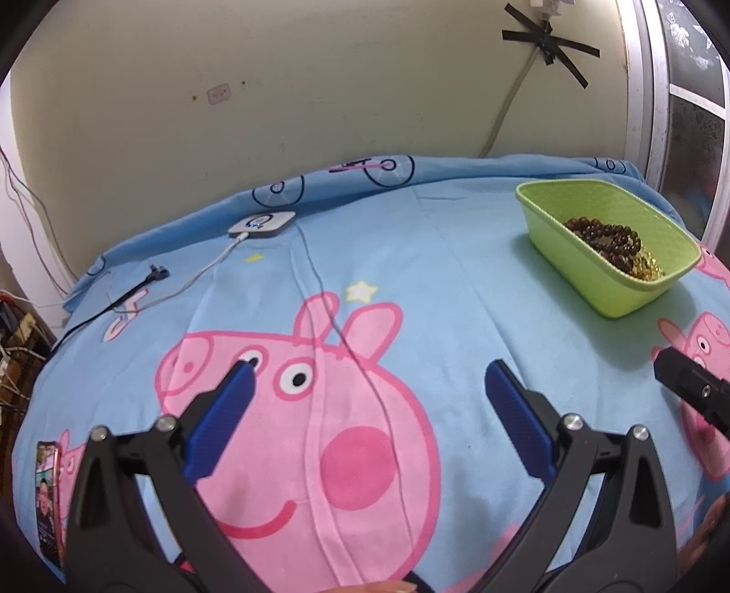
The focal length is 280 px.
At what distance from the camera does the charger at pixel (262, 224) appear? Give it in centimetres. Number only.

35.4

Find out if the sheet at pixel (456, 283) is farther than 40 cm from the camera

no

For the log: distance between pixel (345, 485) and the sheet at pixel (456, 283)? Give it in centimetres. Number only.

17.0

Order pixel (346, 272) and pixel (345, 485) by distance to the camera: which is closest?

pixel (345, 485)

